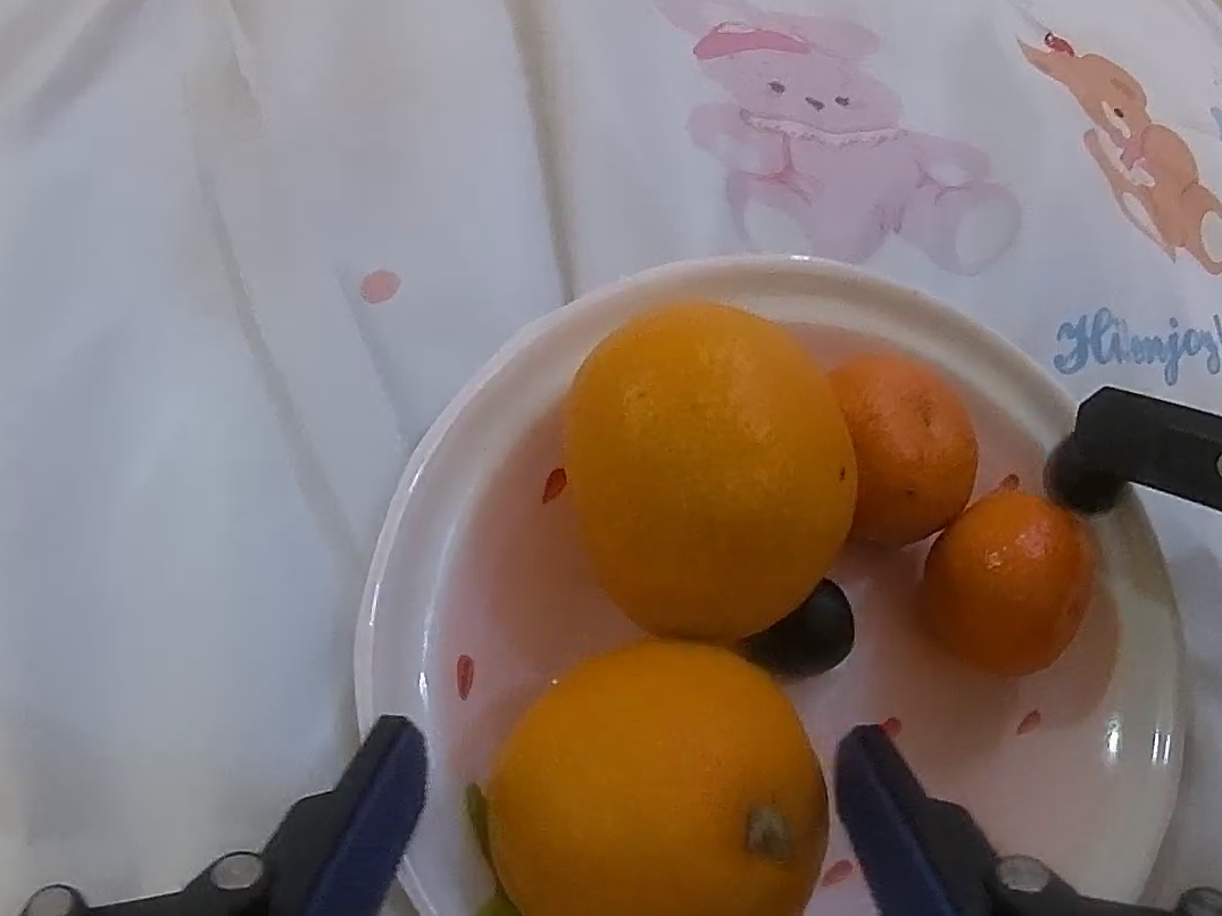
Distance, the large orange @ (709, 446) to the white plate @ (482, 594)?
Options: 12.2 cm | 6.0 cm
6.0 cm
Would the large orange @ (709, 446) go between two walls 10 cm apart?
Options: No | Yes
Yes
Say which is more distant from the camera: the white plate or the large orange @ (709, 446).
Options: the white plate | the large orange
the white plate
